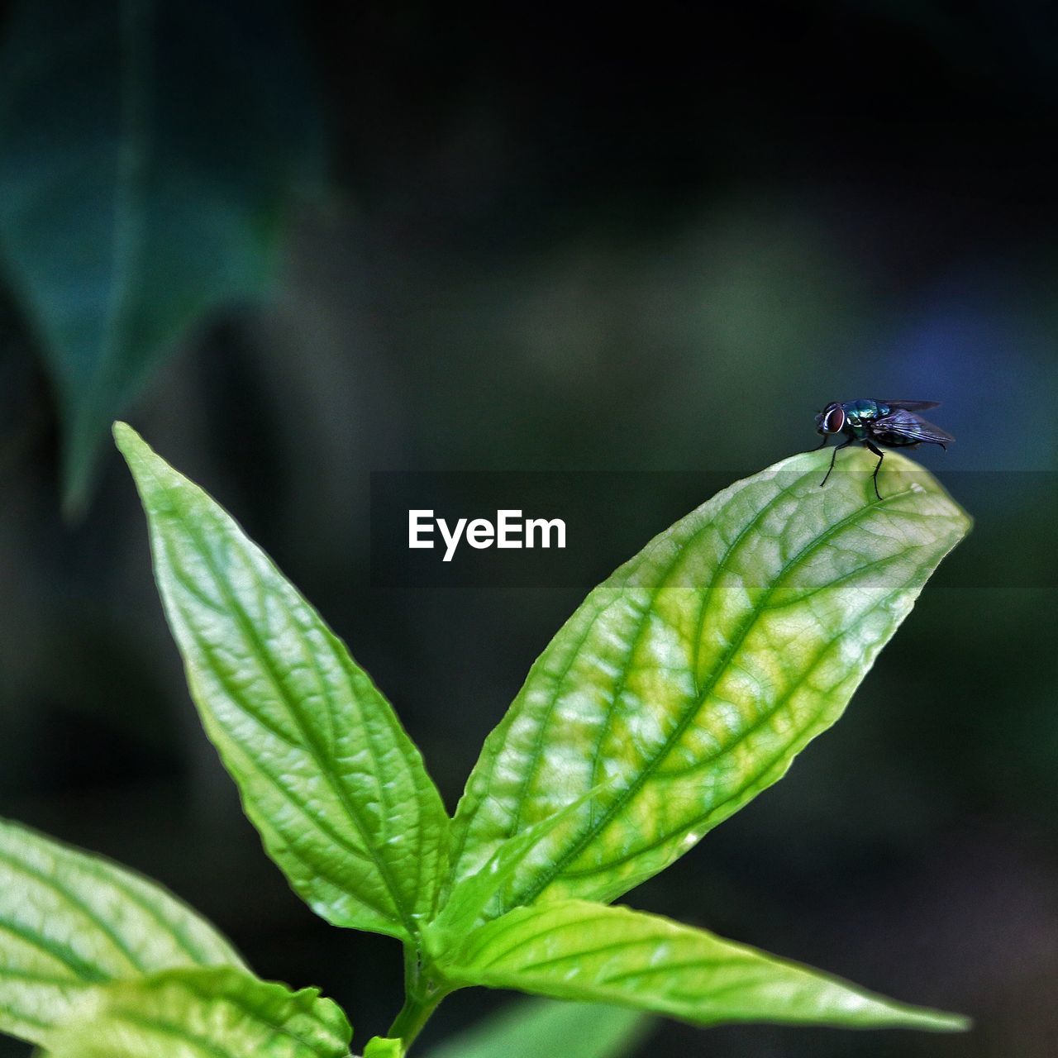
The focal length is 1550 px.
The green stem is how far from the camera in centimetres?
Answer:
9.7
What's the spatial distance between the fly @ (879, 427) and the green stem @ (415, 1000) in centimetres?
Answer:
6.1
